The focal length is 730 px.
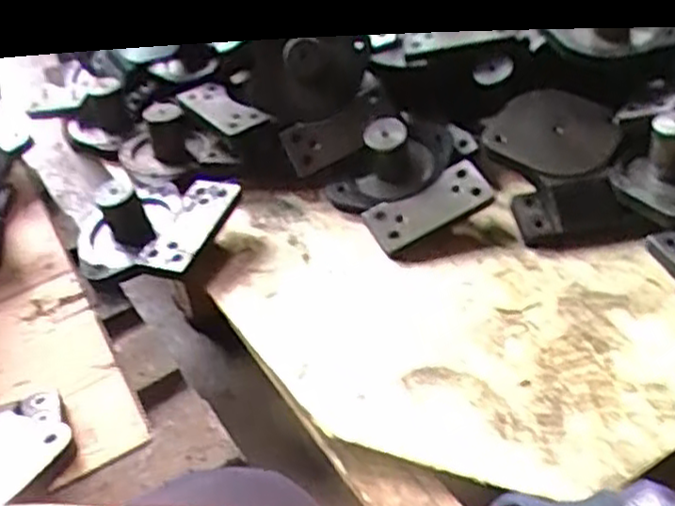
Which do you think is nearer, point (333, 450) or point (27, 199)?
point (333, 450)

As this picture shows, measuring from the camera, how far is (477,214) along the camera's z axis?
786mm

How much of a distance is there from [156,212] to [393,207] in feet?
0.863

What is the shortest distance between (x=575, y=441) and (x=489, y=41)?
1.434 ft

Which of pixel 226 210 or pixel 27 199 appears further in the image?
pixel 27 199

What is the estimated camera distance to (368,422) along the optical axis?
0.639 m

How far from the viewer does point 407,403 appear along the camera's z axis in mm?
658

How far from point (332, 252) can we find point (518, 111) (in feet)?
0.861

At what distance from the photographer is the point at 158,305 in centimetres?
91.4

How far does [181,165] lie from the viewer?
800 mm

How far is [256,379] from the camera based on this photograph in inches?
32.35

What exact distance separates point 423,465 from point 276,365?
6.96 inches

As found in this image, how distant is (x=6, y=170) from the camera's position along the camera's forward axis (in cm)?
82.6

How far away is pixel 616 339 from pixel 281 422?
37.0 centimetres

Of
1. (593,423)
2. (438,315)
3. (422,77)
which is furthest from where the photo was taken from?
(422,77)

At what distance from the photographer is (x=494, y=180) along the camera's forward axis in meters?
0.824

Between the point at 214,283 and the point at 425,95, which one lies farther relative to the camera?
the point at 425,95

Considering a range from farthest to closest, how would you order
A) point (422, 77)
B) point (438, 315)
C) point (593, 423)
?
1. point (422, 77)
2. point (438, 315)
3. point (593, 423)

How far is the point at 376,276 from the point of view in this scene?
0.764 meters

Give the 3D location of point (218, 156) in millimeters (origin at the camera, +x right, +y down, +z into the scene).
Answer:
(-130, -106, 789)

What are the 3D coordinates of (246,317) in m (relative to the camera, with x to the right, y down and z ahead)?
(-0.092, 0.065, 0.728)

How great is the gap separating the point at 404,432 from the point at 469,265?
0.203 m

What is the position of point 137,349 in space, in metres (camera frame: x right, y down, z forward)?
(-0.212, 0.102, 0.761)
